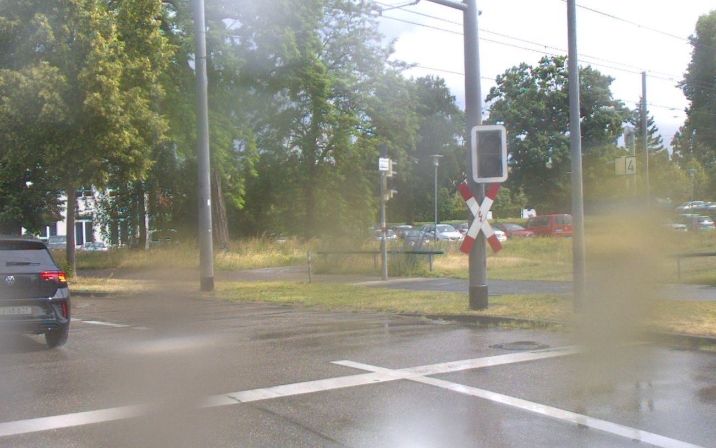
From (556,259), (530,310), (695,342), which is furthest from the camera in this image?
(556,259)

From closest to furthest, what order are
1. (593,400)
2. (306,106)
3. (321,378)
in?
1. (593,400)
2. (321,378)
3. (306,106)

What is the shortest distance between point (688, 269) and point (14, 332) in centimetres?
2093

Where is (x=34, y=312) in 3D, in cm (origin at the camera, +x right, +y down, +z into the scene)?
(-418, 108, 1136)

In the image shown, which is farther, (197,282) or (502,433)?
(197,282)

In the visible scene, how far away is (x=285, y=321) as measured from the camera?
15507mm

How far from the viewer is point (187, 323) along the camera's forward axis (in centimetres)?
1541

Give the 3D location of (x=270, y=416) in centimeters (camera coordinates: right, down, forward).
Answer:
(-72, 151, 729)

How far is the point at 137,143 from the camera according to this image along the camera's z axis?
86.9 ft

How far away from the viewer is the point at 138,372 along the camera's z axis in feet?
33.1

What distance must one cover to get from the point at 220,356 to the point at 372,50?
3447 cm

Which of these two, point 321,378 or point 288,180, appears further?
point 288,180

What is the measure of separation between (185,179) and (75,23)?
769 inches

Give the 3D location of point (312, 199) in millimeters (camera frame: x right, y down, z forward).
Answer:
(-2263, -1171, 44360)

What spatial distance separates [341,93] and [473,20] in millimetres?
26501

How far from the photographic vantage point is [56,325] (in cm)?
1142

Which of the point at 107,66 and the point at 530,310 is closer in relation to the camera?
the point at 530,310

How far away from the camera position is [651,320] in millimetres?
12836

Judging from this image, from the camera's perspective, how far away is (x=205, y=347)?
12.0 m

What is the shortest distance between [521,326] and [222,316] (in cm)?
575

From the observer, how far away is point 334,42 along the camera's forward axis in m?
43.5

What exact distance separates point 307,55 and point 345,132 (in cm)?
485

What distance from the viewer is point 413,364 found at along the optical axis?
10.00m
